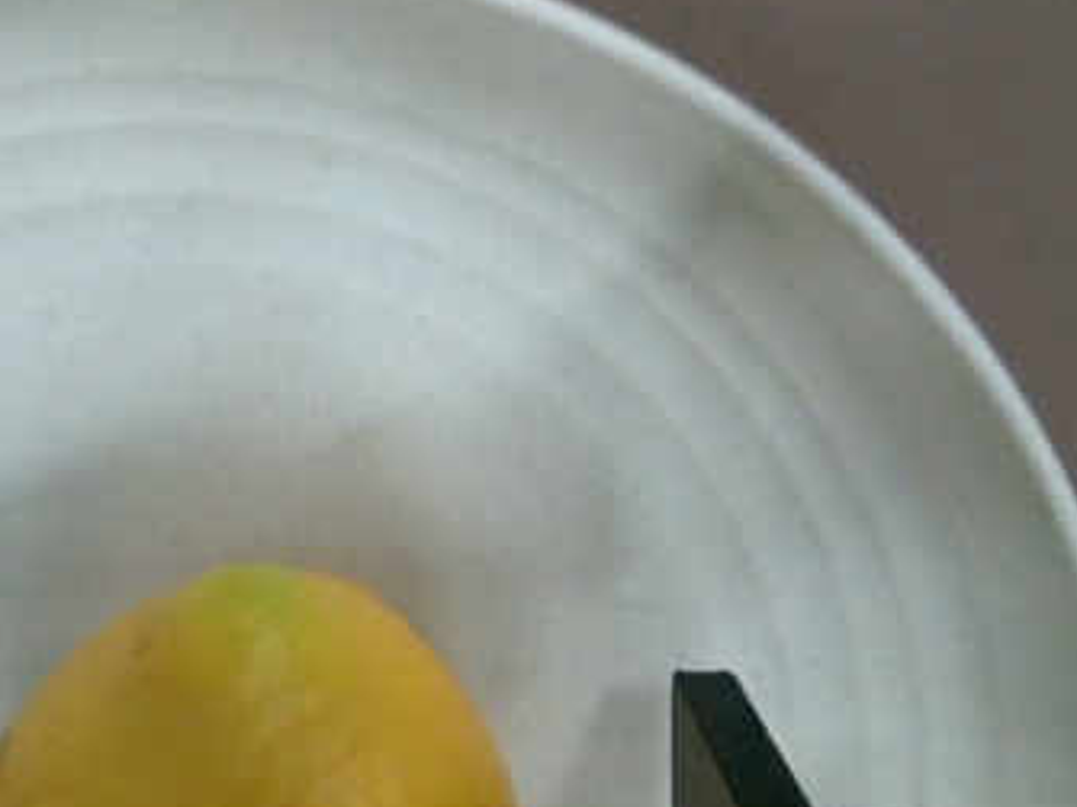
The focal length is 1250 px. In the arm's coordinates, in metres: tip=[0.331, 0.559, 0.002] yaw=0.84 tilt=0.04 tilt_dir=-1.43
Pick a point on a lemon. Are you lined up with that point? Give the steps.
Lemon: pixel (242, 798)
Where the gripper would land: (308, 695)
Error right in the picture ≈ -0.003 m
Error up in the picture ≈ 0.014 m (measured in the arm's xy plane; from this camera angle, the point appears below the landing spot)
Picture right, in the arm's axes = (cos(yaw), sin(yaw)) = (cos(0.84), sin(0.84)) = (0.667, 0.745)
Picture up, in the arm's axes = (-sin(yaw), cos(yaw)) = (-0.745, 0.667)
Move = error right · picture right + error up · picture up = -0.003 · (0.667, 0.745) + 0.014 · (-0.745, 0.667) = (-0.012, 0.007) m
Goal = tip + move = (0.331, 0.559) + (-0.012, 0.007) = (0.319, 0.566) m
Distance to move = √((-0.012)² + 0.007²) = 0.014 m
Lined up (within 0.02 m)? 0.014 < 0.02, so yes
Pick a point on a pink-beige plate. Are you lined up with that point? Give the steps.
Pink-beige plate: pixel (319, 268)
Where the gripper would land: (308, 695)
Error right in the picture ≈ 0.003 m
Error up in the picture ≈ 0.058 m
Picture right, in the arm's axes = (cos(yaw), sin(yaw)) = (cos(0.84), sin(0.84)) = (0.667, 0.745)
Picture up, in the arm's axes = (-sin(yaw), cos(yaw)) = (-0.745, 0.667)
Move = error right · picture right + error up · picture up = 0.003 · (0.667, 0.745) + 0.058 · (-0.745, 0.667) = (-0.041, 0.041) m
Goal = tip + move = (0.331, 0.559) + (-0.041, 0.041) = (0.290, 0.600) m
Distance to move = √((-0.041)² + 0.041²) = 0.058 m
Lined up (within 0.02 m)? 0.058 ≥ 0.02, so no
